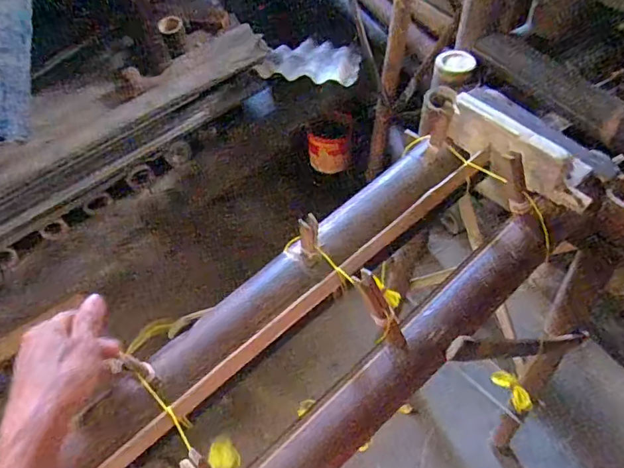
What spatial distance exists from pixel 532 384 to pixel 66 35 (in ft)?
4.609

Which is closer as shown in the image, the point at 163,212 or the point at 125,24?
the point at 125,24

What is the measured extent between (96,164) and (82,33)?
1.073 ft

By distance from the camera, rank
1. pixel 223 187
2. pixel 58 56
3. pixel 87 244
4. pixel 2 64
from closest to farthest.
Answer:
pixel 2 64 → pixel 58 56 → pixel 87 244 → pixel 223 187

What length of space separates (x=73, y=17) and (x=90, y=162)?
1.170 ft

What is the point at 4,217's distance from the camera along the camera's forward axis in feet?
3.917

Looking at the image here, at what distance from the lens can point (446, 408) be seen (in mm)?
1180

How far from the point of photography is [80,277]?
1.371 meters

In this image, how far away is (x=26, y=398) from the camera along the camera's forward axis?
32.2cm

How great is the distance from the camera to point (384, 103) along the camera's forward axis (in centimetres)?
146.3

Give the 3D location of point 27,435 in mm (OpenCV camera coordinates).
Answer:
(-173, 122, 303)

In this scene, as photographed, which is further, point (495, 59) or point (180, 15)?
point (180, 15)

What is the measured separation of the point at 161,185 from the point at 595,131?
1.116m

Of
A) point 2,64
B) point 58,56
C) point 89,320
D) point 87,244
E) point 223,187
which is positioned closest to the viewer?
point 89,320

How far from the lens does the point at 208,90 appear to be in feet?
4.709

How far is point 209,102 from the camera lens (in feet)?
4.777

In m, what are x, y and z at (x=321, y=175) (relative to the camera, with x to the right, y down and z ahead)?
(0.032, -0.189, 1.626)

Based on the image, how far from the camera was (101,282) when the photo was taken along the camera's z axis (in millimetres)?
1413

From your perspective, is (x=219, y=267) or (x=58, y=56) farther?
(x=219, y=267)

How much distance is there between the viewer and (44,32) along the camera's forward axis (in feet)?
3.864

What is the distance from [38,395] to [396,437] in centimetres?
97.1

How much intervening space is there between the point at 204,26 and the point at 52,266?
0.759 m

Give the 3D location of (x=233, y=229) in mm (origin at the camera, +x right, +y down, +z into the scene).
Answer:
(-257, -16, 1621)
